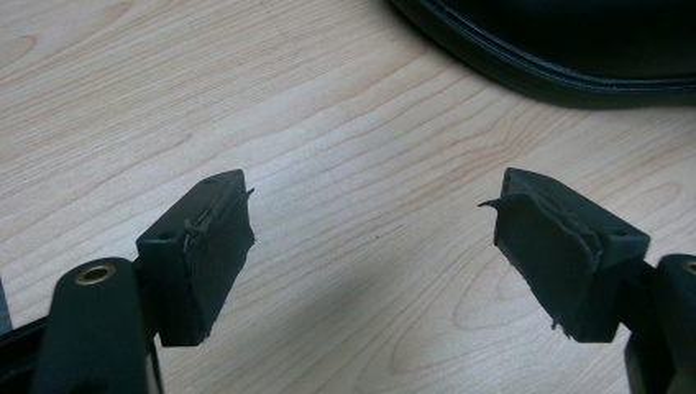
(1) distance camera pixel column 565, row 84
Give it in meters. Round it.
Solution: I'd say 0.17 meters.
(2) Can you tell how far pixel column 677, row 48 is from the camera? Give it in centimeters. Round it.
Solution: It's 18 centimeters away.
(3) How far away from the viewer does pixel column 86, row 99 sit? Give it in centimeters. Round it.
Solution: Close to 17 centimeters.
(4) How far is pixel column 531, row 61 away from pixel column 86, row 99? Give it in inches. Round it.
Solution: About 9 inches, straight-line.
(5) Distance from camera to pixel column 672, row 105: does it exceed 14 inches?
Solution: No
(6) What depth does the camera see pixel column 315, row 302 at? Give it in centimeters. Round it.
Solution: Somewhere near 14 centimeters.
